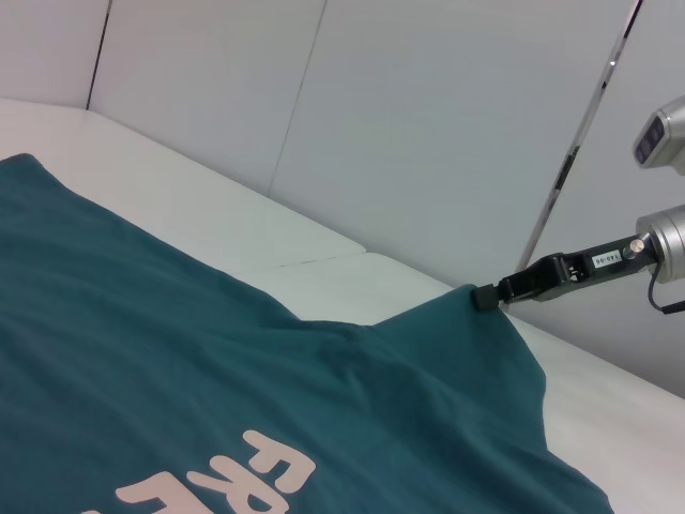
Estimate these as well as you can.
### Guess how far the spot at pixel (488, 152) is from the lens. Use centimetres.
82.0

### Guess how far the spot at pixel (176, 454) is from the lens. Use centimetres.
33.9

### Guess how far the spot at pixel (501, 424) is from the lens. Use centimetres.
48.0

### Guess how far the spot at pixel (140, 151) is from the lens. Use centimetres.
97.0

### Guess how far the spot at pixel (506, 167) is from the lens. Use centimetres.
81.2

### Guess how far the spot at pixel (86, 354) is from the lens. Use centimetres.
39.9

